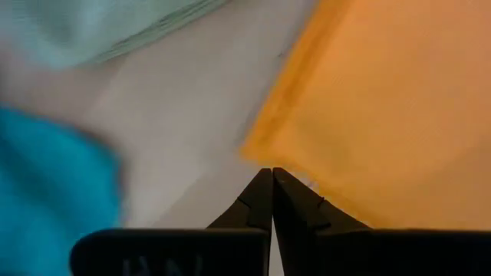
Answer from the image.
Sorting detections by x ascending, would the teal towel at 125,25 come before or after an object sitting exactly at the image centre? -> before
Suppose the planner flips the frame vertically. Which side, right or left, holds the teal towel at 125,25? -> left
